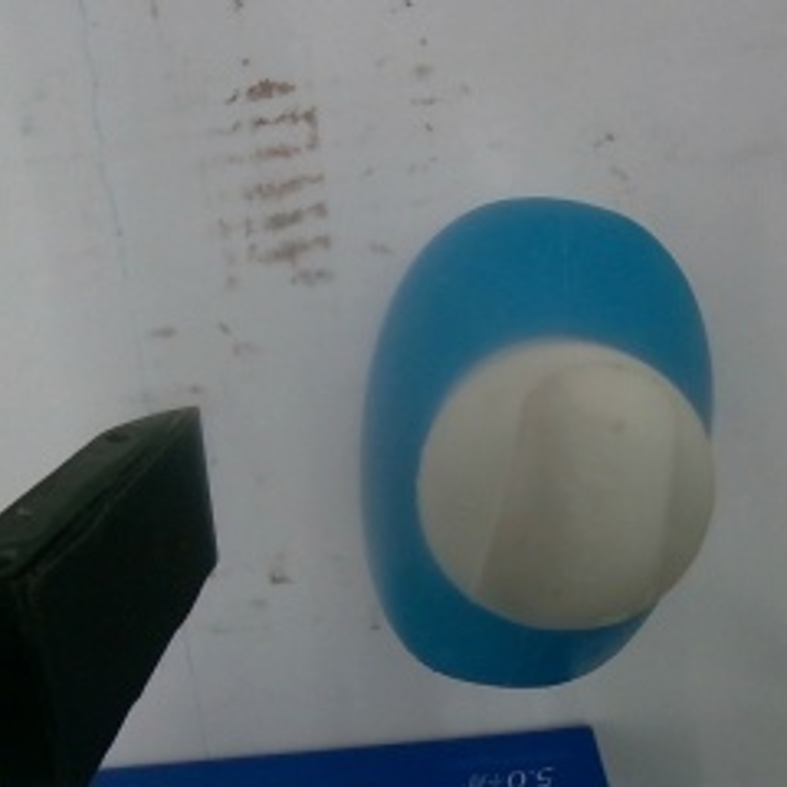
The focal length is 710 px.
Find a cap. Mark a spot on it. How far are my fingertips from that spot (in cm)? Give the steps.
Where the fingertips would meet: at (507, 442), depth ≈ 11.4 cm
Cap: at (568, 493), depth ≈ 6.9 cm
Forward = object depth - fingertip depth = 6.9 - 11.4 = -4.5 cm
Right of the fingertips ≈ 0.2 cm
Down from the fingertips ≈ 0.2 cm
Straight-line distance = sqrt(forward^2 + right^2 + down^2) = sqrt((-4.5)^2 + 0.2^2 + 0.2^2) = 4.5 cm
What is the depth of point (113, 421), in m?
0.269
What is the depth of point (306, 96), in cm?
25.2
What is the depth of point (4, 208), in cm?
25.7
